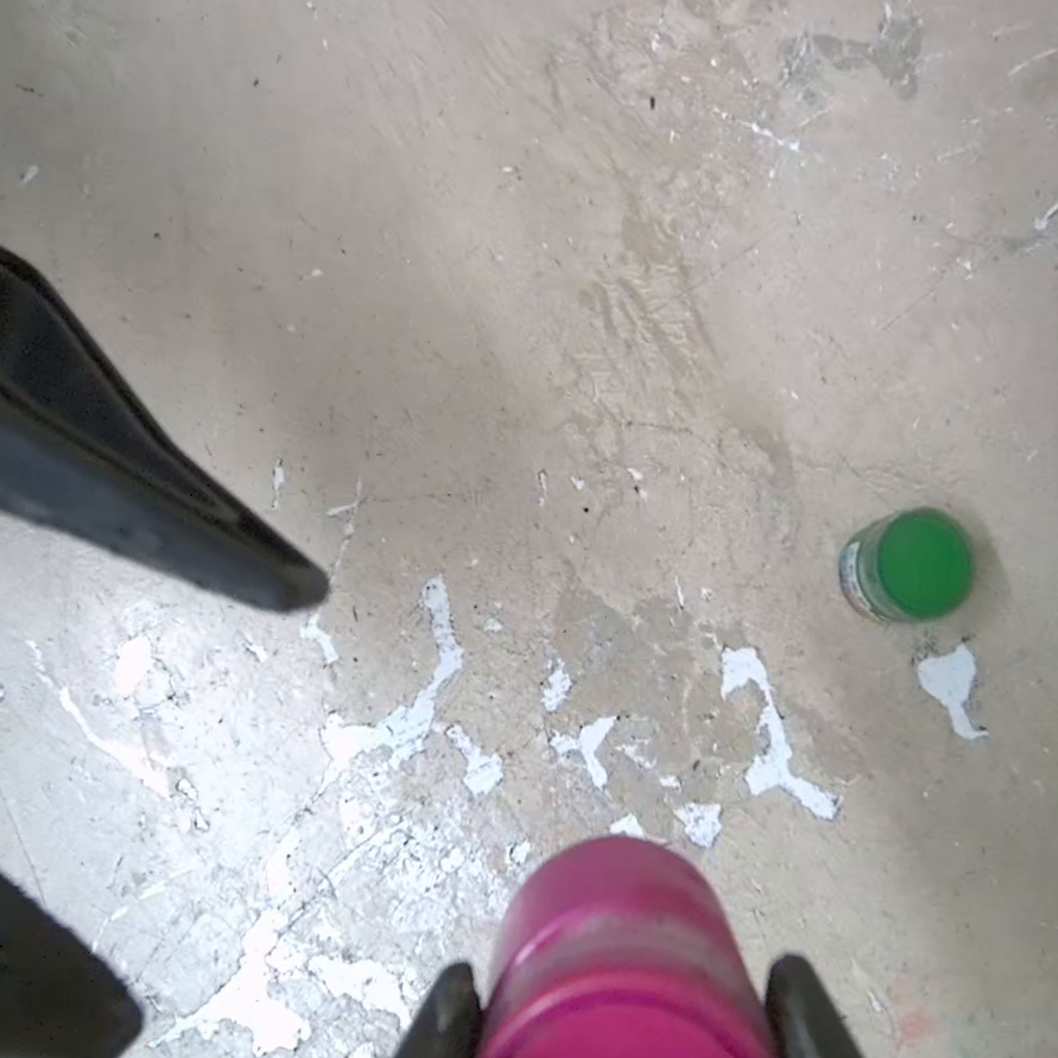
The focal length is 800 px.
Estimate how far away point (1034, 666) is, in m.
0.281
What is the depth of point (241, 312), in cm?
27.8
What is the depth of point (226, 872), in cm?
25.5
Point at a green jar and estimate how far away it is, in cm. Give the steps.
Pixel: (911, 565)
Opposite edges: (906, 510), (906, 623)
Size in the image = 623 − 510 = 113 px
Real size ≈ 3.3 cm
Distance = focal length × real size / size in the image = 800 × 3.3 / 113 = 23.4 cm
